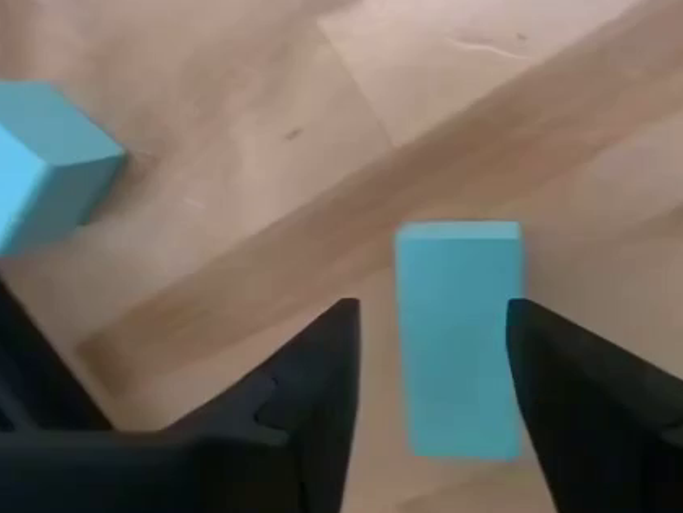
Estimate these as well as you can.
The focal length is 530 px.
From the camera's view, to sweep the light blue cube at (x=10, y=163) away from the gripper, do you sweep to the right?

no

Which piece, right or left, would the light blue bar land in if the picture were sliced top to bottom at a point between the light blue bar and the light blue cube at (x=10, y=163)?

right

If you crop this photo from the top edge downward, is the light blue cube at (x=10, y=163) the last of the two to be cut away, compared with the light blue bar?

no

